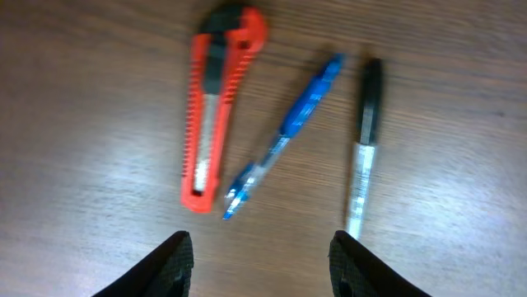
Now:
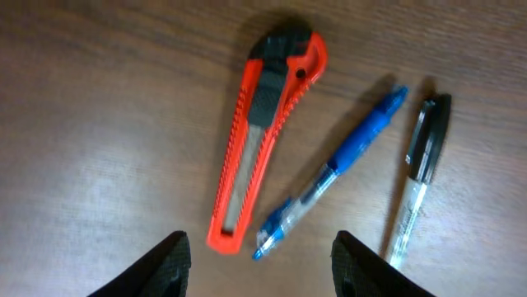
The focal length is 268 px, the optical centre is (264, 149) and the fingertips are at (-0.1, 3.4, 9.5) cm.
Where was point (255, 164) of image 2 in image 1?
[215, 130]
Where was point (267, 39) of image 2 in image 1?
[211, 15]
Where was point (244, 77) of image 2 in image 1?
[194, 50]
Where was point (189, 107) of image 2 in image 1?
[155, 79]
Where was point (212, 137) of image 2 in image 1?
[176, 105]
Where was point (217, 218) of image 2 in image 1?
[188, 180]
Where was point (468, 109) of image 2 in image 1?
[405, 73]
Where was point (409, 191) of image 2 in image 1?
[356, 154]
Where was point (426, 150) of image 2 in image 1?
[366, 115]
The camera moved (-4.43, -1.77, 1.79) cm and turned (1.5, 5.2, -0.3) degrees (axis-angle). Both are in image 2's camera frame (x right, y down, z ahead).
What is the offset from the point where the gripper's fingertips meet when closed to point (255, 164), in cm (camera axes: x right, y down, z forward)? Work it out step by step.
In image 1: (215, 130)
Lens distortion: small
With the camera's turn undone = (215, 130) rotated by (-1.5, -5.2, 0.3) degrees = (190, 136)
Shift in x = 190 - 255 = -65 px
Pixels from centre = 190 - 264 = -74 px
Depth = (focal length · move right - pixels from centre · move ahead) / shift = (268 · (-4.43) - (-74) · 1.79) / (-65) = (-1187.24 - (-132.46)) / (-65) = -1054.78 / (-65) = 16.2 cm
Right of the camera = (x - centre x) · depth / focal length = (255 - 264) · 16.2 / 268 = -0.5 cm
Down from the camera = (y - centre y) · depth / focal length = (164 - 149) · 16.2 / 268 = 0.9 cm
Offset = (right, down, depth) - fingertips = (-0.5, 0.9, 16.2) - (-0.1, 3.4, 9.5) = (-0.4, -2.5, 6.7) cm
Between the fingers? no
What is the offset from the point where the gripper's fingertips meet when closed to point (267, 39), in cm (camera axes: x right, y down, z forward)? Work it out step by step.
In image 1: (211, 15)
Lens distortion: small
With the camera's turn undone = (211, 15) rotated by (-1.5, -5.2, 0.3) degrees = (187, 20)
Shift in x = 187 - 267 = -80 px
Pixels from centre = 187 - 264 = -77 px
Depth = (focal length · move right - pixels from centre · move ahead) / shift = (268 · (-4.43) - (-77) · 1.79) / (-80) = (-1187.24 - (-137.83)) / (-80) = -1049.41 / (-80) = 13.1 cm
Right of the camera = (x - centre x) · depth / focal length = (267 - 264) · 13.1 / 268 = 0.1 cm
Down from the camera = (y - centre y) · depth / focal length = (39 - 149) · 13.1 / 268 = -5.4 cm
Offset = (right, down, depth) - fingertips = (0.1, -5.4, 13.1) - (-0.1, 3.4, 9.5) = (0.2, -8.8, 3.6) cm
Between the fingers? no
